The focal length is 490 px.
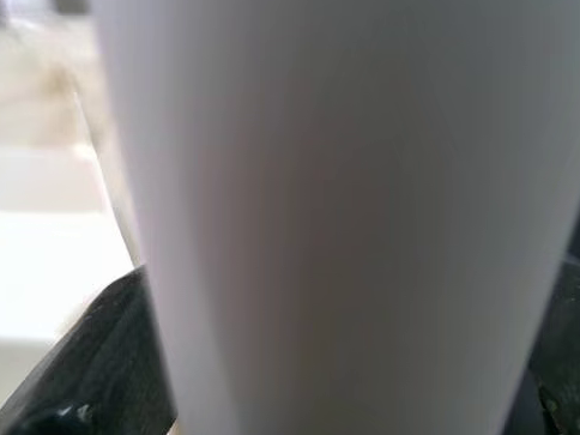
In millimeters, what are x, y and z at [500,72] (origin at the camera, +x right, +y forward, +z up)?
(18, 41, 13)

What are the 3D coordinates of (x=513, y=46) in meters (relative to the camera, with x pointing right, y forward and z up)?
(0.019, 0.040, 0.015)

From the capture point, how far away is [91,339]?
6.5 centimetres

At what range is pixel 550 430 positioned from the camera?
7.5 centimetres

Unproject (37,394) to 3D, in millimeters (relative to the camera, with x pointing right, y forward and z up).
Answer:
(-30, 59, -21)

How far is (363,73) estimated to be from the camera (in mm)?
39

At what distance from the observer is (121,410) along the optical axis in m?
0.06

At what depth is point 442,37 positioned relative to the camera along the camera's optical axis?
1.50 inches

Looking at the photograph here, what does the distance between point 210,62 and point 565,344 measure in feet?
0.21

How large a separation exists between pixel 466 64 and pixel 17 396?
0.06 m

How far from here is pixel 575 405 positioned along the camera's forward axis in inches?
2.69

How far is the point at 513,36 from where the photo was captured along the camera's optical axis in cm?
4.0

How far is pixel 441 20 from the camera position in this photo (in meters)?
0.04

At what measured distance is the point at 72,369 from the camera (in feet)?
0.20
